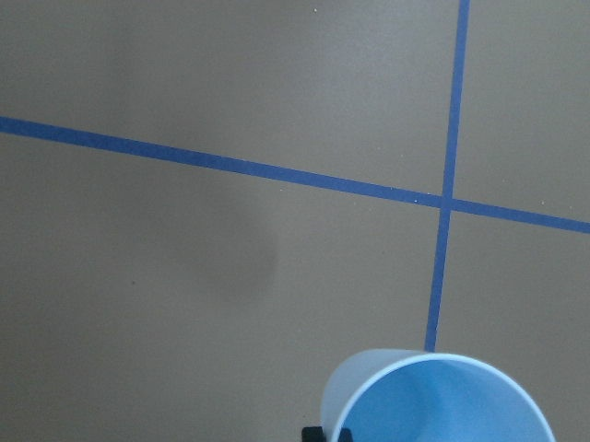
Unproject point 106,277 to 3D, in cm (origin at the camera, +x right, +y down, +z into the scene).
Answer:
(-12.7, 3.7, 28.7)

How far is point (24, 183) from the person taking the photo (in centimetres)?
27.5

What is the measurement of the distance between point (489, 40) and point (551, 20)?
7.2 centimetres

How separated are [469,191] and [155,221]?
0.25 m

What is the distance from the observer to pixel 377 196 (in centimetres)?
33.9

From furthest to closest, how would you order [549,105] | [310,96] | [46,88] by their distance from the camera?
[549,105], [310,96], [46,88]

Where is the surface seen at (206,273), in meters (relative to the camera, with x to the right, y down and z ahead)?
(-0.063, 0.036, 0.305)

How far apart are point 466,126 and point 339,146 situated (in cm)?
11.6

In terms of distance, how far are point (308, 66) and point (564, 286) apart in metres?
0.30

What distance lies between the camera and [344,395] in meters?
0.19

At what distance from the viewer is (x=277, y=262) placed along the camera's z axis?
31.8 cm

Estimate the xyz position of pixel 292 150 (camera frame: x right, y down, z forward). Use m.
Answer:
(-0.002, -0.054, 0.321)

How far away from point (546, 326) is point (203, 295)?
30.3cm

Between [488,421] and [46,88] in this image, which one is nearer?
[488,421]

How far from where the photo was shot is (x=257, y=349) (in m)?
0.31

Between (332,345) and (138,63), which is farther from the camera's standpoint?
(332,345)

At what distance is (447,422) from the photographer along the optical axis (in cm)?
21.0

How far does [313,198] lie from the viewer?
1.067 feet

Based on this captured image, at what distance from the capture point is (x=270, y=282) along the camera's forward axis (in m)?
0.32

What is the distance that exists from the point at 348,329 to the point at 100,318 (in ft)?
0.59

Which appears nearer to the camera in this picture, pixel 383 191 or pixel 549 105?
pixel 383 191

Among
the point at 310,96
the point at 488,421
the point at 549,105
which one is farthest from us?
the point at 549,105

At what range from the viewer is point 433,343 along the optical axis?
0.35 metres
